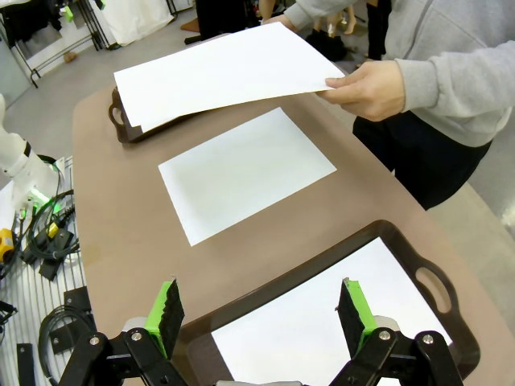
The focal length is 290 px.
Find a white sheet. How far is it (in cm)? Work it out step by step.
Position in the image: (251, 166)
Endpoints: (174, 206), (306, 137)
Apparent size = sqrt((306 - 174)**2 + (206 - 137)**2) = 149 px
True size ~ 29.4 cm
Distance = focal length * true size / apparent size = 290 * 29.4 / 149 = 57.2 cm
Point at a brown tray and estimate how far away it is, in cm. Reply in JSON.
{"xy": [197, 357], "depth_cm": 37.3}
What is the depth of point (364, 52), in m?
2.188
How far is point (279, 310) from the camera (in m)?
0.398
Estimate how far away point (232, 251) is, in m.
0.462
